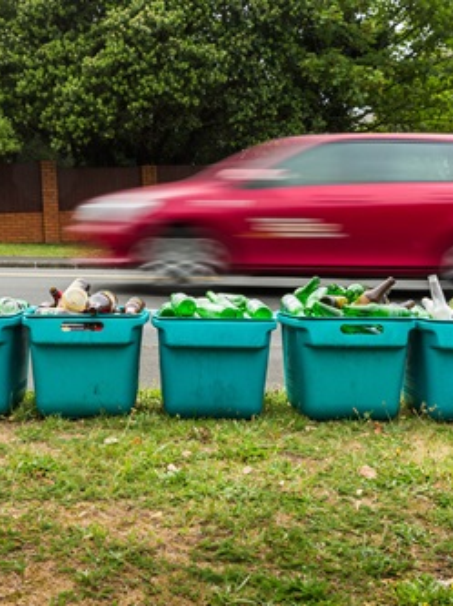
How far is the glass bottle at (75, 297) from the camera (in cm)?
460.9
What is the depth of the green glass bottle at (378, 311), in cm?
458.2
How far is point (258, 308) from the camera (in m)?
4.73
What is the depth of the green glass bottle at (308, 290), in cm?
509.0
